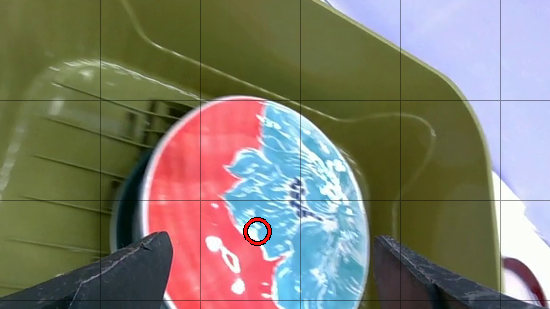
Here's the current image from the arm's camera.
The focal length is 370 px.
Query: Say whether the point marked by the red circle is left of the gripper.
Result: yep
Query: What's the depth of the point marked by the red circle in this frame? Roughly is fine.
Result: 287 mm
